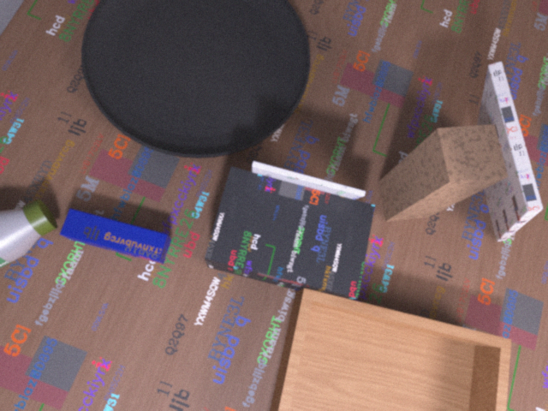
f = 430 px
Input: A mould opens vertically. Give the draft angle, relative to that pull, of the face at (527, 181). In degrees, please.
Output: 63
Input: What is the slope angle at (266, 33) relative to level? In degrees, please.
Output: 0
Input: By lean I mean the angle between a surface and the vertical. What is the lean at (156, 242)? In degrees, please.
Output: 90
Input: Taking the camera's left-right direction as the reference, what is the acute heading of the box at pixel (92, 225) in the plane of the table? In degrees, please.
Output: 14
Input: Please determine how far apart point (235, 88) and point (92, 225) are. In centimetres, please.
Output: 19.9
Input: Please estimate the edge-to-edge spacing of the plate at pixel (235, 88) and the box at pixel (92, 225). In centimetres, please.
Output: 7.6
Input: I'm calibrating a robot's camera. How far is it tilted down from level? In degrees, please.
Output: 74
